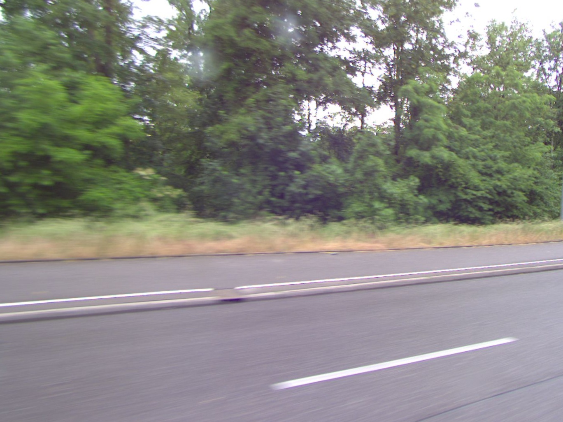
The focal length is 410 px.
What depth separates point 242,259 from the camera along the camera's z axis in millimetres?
9219

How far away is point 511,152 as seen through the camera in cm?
1924

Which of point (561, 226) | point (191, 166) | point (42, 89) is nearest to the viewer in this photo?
point (42, 89)

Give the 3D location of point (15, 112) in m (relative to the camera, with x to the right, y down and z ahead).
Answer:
(-6.85, -2.45, 11.21)

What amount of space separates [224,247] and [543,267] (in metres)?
8.23

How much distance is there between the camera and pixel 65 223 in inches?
407

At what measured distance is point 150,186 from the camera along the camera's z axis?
14.7m

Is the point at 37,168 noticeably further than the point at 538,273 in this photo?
Yes

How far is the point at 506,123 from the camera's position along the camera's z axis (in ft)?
65.4

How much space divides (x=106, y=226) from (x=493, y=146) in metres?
18.2

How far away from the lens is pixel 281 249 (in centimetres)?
1035

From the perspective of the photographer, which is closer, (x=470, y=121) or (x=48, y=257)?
(x=48, y=257)

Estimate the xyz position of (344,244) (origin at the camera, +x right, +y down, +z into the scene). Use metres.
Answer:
(1.77, 0.89, 11.18)

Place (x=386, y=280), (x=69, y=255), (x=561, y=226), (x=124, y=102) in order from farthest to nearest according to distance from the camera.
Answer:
(x=561, y=226) → (x=124, y=102) → (x=69, y=255) → (x=386, y=280)

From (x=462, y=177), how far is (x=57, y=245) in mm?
14824

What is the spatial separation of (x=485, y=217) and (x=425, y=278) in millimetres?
10454

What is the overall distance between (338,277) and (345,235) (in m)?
4.99

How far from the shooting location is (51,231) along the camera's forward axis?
10430 millimetres

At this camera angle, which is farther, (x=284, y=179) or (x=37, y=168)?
(x=284, y=179)

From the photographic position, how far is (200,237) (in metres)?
10.1

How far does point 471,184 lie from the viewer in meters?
17.2

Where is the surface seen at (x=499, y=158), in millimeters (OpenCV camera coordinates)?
(9807, -2296, 17397)

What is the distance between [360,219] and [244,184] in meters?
4.35
